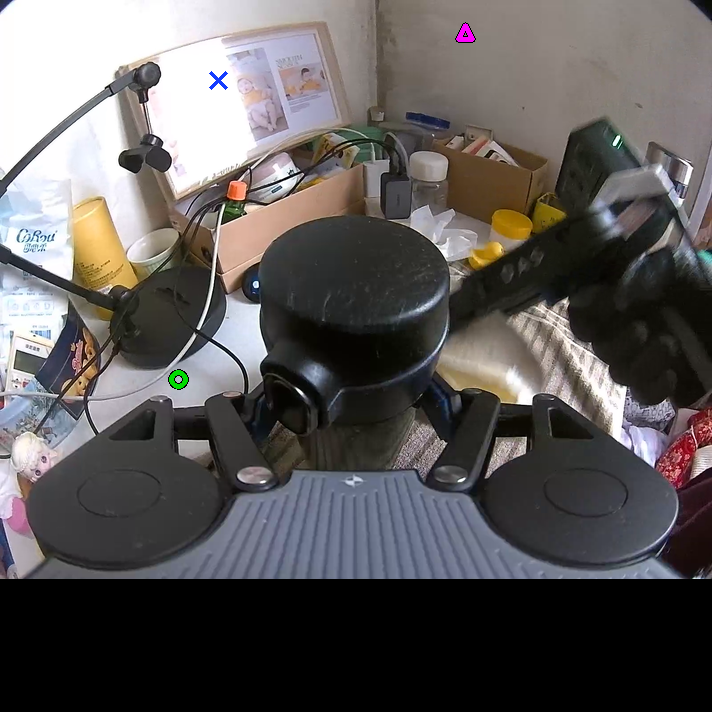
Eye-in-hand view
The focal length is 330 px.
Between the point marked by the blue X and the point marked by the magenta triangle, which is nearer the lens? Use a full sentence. In the depth comparison of the point marked by the magenta triangle and the point marked by the blue X, the closer one is the point marked by the blue X.
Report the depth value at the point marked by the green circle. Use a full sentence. From the look of it, the point marked by the green circle is 0.307 m from the camera.
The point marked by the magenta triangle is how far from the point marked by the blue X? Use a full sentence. In the real scene, the point marked by the blue X and the point marked by the magenta triangle are separated by 0.453 m, point to point.
